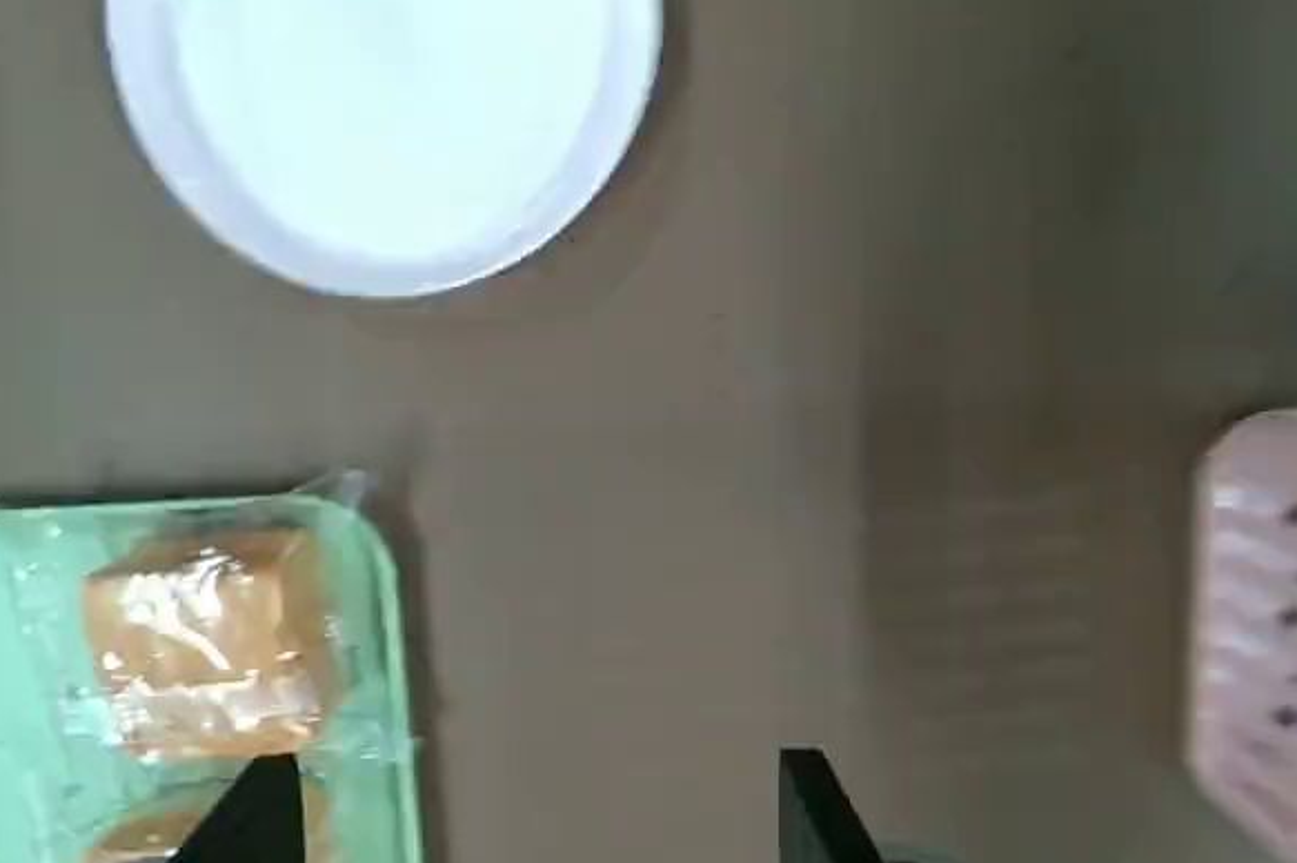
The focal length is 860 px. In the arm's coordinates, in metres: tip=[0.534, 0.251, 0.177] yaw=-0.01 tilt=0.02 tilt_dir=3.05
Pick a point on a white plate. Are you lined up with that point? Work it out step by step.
White plate: at (381, 105)
Where the gripper would land: (582, 551)
Offset right in the image: about -0.069 m
Offset up in the image: about 0.162 m
Image right, in the arm's axes = (cos(yaw), sin(yaw)) = (cos(-0.01), sin(-0.01)) = (1.000, -0.010)
Image up, in the arm's axes = (-sin(yaw), cos(yaw)) = (0.010, 1.000)
Move = offset right * image right + offset up * image up = -0.069 * (1.000, -0.010) + 0.162 * (0.010, 1.000) = (-0.067, 0.163) m
Goal = tip + move = (0.534, 0.251) + (-0.067, 0.163) = (0.467, 0.414) m
Length of the move = sqrt((-0.067)^2 + 0.163^2) = 0.176 m
Lined up (within 0.02 m)? 0.176 >= 0.02, so no
